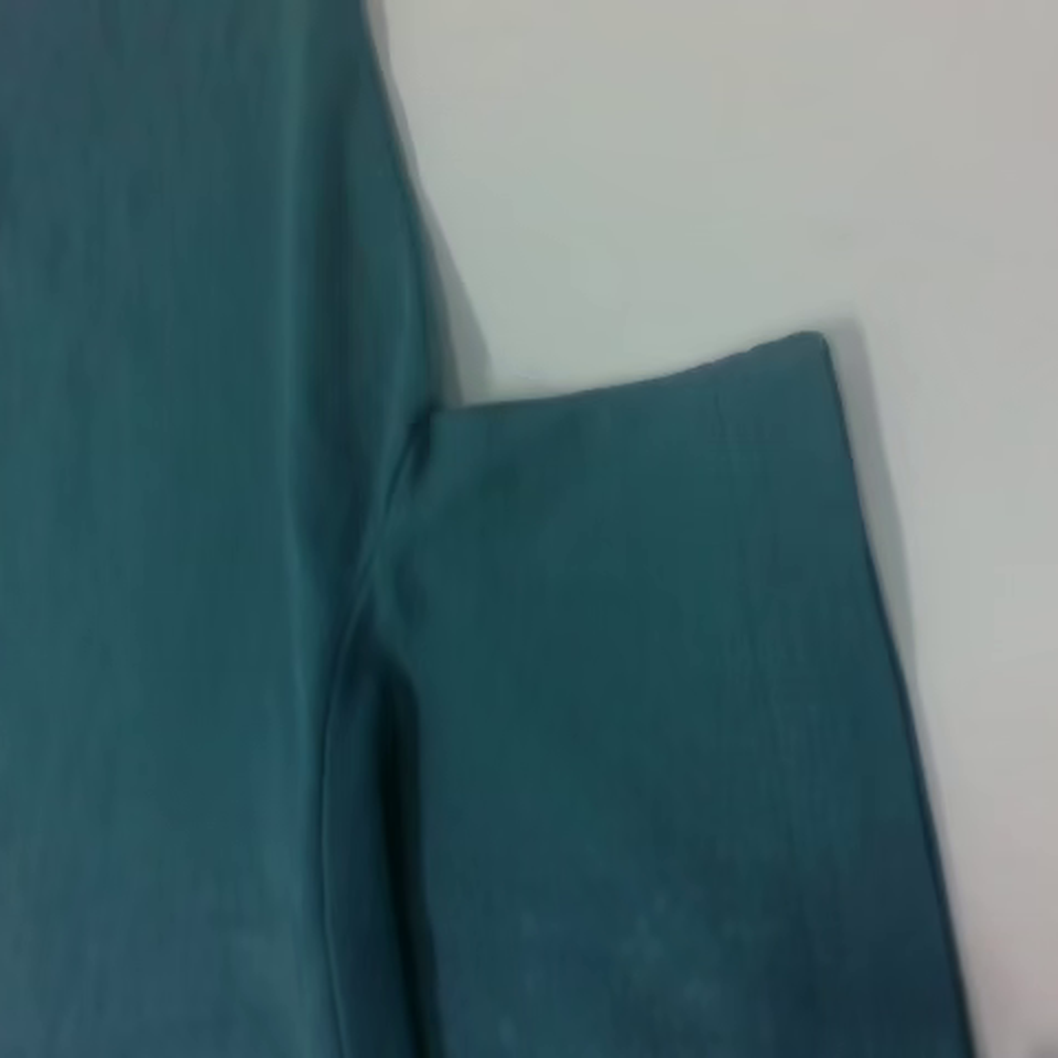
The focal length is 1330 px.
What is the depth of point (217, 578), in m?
0.298
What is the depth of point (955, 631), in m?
0.205
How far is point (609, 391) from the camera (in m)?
0.250
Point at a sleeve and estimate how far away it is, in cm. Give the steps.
Position in the image: (662, 847)
Edges: (397, 786), (902, 691)
Span in pixels = sqrt((902 - 397)**2 + (786 - 691)**2) = 514 px
Real span ~ 9.3 cm
Distance = focal length * real span / span in pixels = 1330 * 9.3 / 514 = 24.1 cm
